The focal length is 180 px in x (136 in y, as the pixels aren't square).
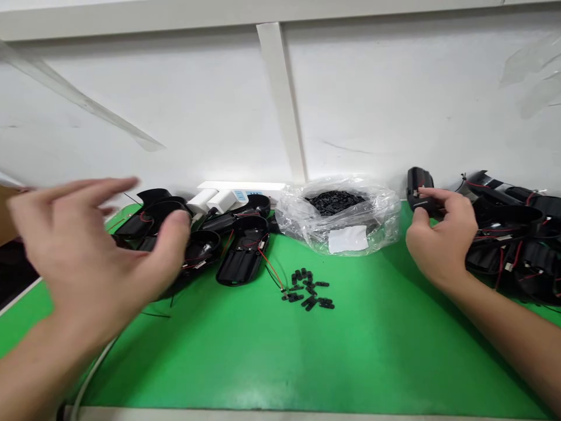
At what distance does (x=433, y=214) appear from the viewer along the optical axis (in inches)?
8.74

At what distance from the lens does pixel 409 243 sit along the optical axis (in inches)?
7.74

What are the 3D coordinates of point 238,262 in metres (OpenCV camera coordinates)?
(-0.059, 0.104, 0.300)

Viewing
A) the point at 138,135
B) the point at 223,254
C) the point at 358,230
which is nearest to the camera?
the point at 358,230

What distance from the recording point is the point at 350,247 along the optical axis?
293mm

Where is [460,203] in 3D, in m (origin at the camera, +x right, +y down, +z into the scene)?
(0.212, -0.012, 0.177)

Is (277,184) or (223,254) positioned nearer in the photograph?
(223,254)

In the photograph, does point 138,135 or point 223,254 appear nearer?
point 223,254

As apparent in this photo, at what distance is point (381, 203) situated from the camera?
299mm

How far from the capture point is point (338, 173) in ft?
1.172

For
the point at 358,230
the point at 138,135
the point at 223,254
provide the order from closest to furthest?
1. the point at 358,230
2. the point at 223,254
3. the point at 138,135

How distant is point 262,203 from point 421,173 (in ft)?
1.016

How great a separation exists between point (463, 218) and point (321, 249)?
0.203 metres

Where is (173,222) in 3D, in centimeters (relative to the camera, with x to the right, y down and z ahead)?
(-9.3, 1.4, 19.4)

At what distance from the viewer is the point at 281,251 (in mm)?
322

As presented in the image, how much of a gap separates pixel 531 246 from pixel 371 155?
32.1cm

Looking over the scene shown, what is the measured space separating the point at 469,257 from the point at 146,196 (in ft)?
1.960

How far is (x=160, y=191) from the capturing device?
1.432ft

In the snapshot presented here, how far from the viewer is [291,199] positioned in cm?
32.8

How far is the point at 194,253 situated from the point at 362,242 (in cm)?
27.9

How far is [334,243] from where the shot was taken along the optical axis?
0.295 metres

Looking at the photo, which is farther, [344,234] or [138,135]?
[138,135]

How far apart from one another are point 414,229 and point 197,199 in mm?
373
